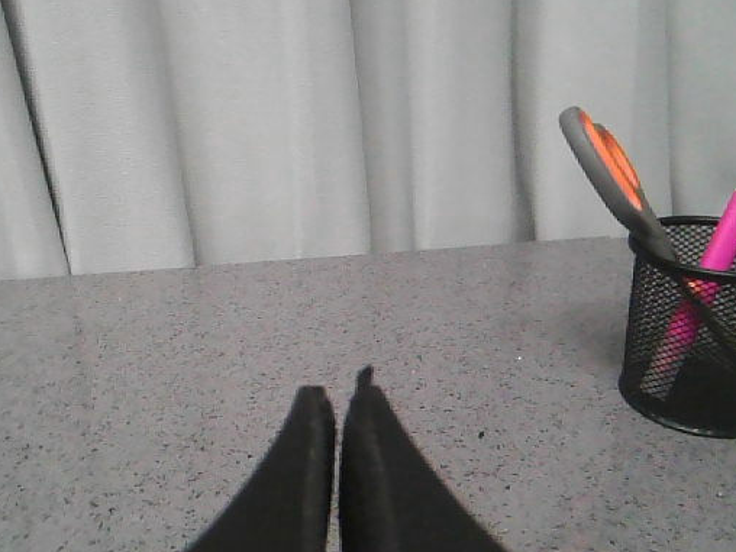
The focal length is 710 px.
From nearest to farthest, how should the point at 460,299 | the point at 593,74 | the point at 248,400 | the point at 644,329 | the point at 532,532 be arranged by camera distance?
the point at 532,532 < the point at 644,329 < the point at 248,400 < the point at 460,299 < the point at 593,74

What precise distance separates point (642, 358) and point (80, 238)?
44.3 cm

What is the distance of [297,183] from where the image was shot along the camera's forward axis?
599 millimetres

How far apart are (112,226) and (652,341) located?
1.395 ft

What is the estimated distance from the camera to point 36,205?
1.901ft

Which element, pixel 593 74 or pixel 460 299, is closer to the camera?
pixel 460 299

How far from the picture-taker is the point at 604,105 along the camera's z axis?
2.024ft

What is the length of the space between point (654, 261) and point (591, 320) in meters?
0.15

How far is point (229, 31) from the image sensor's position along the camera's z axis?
1.890 ft

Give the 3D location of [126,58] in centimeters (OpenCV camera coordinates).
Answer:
(-18.7, -16.8, 54.1)

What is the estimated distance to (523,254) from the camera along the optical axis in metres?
0.64

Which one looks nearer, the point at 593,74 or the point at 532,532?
the point at 532,532

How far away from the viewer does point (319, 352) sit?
486mm

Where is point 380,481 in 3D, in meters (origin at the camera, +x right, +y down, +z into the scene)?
(0.001, 0.024, 0.085)

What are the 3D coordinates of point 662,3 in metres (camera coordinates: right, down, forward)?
(0.242, -0.225, 0.591)

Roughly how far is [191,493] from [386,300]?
0.24 metres

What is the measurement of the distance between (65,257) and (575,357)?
42.2 cm

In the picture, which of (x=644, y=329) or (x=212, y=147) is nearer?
(x=644, y=329)

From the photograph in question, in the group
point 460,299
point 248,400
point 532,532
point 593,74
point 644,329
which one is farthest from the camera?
point 593,74

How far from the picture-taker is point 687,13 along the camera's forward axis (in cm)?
63.8

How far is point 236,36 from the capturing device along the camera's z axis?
0.58m

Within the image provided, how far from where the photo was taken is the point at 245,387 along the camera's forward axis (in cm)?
44.9

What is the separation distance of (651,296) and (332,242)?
307 mm
